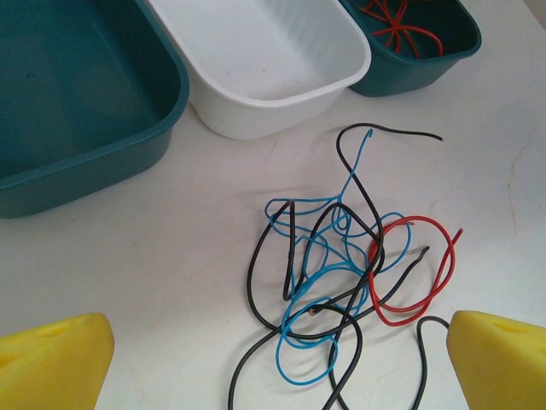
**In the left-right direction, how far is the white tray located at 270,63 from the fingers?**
Left: 7 mm.

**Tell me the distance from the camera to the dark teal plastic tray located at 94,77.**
269 mm.

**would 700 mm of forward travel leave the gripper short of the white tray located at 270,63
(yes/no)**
No.

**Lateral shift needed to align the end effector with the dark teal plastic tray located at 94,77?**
Left: 148 mm.

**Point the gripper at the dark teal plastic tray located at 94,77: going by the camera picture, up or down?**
Up.

